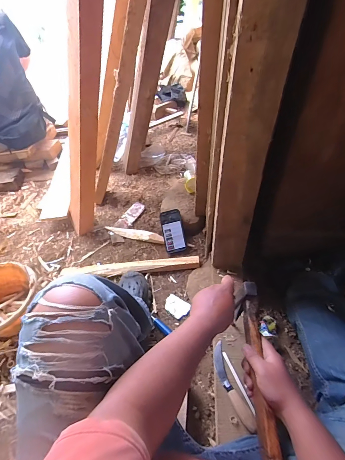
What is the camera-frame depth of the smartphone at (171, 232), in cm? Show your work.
Edges: (168, 210), (177, 253)
Physical span parallel to the image plane: about 17.0 cm
Span in pixels = sqrt((177 - 168)^2 + (253 - 210)^2) = 44 px
Focal length: about 280 px
Distance from the camera = focal length * physical span / span in pixels = 280 * 17.0 / 44 = 108.2 cm
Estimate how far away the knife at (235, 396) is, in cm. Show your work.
Edges: (214, 348), (255, 433)
Physical span parallel to the image plane: about 23.0 cm
Span in pixels = sqrt((255 - 214)^2 + (433 - 348)^2) = 94 px
Distance from the camera = focal length * physical span / span in pixels = 280 * 23.0 / 94 = 68.5 cm
